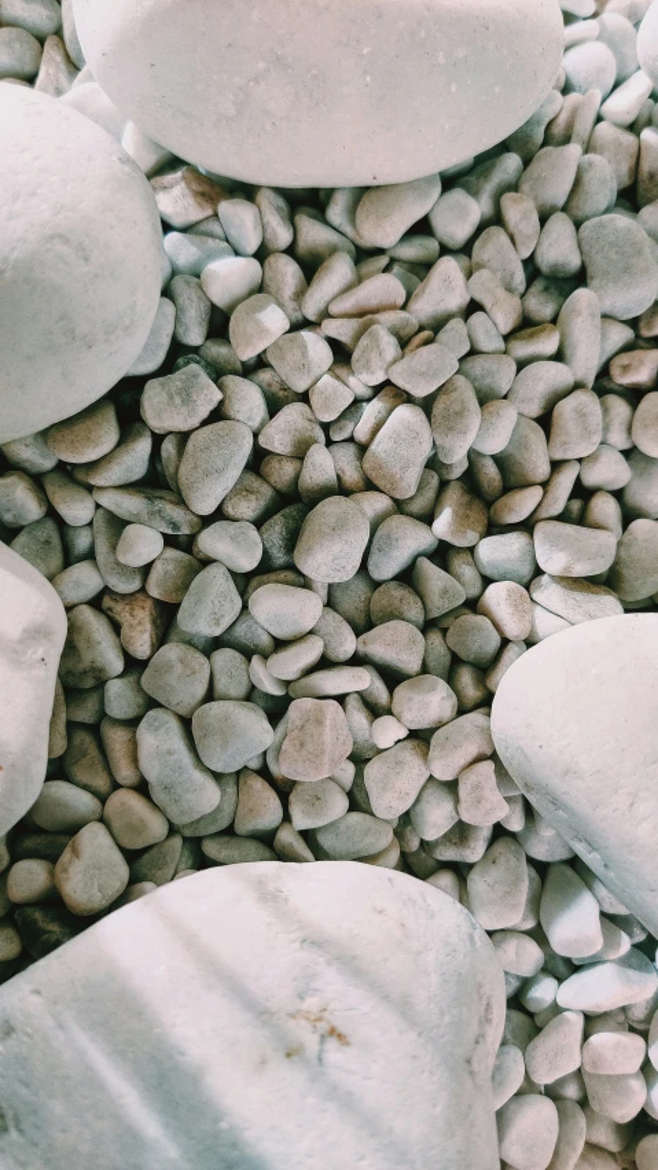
- Distance (the beige pebble near (91, 871), the flat stone near (175, 768)): 4.8 cm
- the surface at (129, 819) → the surface at (149, 768) length: 2.0 cm
- the flat stone near (175, 768) z distance from camera: 45.4 cm
- measured depth of the beige pebble near (91, 871): 44.1 cm
- the surface at (129, 819) camera distance: 45.4 cm
- the surface at (430, 529) z distance from camera: 48.0 cm
- distance from camera to the surface at (149, 768): 45.7 cm
